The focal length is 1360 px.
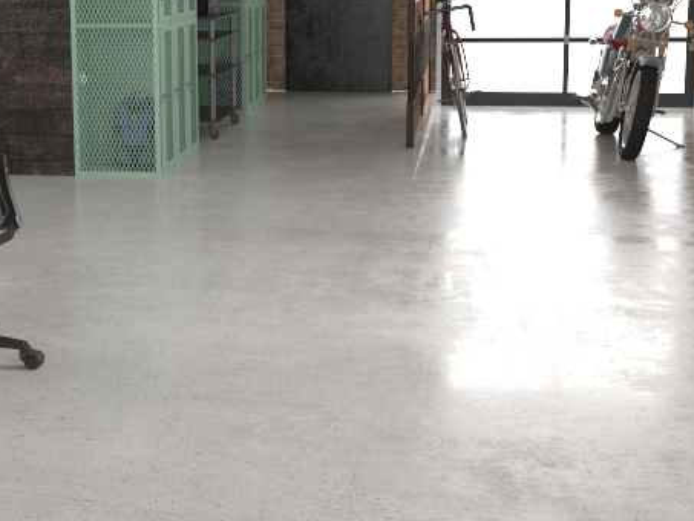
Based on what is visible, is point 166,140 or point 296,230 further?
point 166,140

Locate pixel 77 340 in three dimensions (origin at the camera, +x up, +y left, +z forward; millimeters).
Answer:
(-277, 921, 4595)

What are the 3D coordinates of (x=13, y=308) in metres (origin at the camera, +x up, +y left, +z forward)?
(-0.18, 1.25, 4.99)

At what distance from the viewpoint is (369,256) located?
5.91 metres

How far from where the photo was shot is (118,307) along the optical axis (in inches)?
198

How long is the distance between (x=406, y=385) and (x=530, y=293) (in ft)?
4.15

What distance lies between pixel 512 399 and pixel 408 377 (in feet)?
1.14

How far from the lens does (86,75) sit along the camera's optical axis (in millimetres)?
8107

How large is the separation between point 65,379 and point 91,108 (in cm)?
393

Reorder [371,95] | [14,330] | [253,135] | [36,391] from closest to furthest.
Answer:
[36,391]
[14,330]
[253,135]
[371,95]

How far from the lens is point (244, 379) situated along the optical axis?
4.22m

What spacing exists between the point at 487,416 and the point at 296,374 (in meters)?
0.65

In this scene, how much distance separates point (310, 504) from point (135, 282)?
90.7 inches

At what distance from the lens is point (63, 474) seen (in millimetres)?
3434

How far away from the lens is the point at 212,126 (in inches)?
373

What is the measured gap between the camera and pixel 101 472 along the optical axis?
3451 mm

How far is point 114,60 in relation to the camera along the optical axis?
8147 mm

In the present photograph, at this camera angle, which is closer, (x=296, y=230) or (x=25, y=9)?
(x=296, y=230)

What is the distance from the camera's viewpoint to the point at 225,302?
16.8ft

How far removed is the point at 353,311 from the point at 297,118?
229 inches

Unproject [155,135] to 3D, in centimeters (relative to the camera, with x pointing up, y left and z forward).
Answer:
(73, 112, 786)

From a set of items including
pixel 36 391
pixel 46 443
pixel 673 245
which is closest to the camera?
pixel 46 443

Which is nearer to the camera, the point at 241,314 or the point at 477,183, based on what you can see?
the point at 241,314
